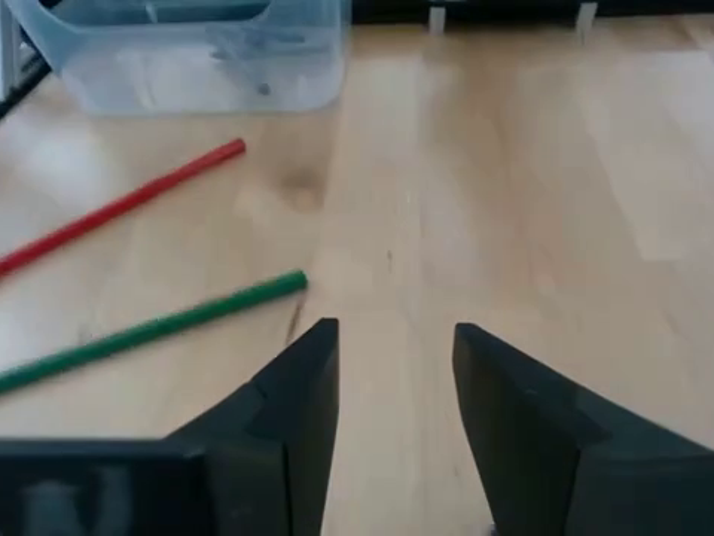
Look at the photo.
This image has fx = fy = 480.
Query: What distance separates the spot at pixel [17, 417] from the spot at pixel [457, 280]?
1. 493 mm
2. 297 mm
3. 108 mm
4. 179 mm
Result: 4. 179 mm
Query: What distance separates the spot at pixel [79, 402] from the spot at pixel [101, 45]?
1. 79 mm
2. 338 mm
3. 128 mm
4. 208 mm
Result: 4. 208 mm
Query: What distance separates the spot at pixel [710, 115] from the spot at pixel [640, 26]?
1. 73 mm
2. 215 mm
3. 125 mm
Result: 3. 125 mm
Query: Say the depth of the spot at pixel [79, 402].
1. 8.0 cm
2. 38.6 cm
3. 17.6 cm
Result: 3. 17.6 cm
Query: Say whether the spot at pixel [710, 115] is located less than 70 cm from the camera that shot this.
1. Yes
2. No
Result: 1. Yes
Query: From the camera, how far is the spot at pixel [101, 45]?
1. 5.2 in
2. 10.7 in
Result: 2. 10.7 in
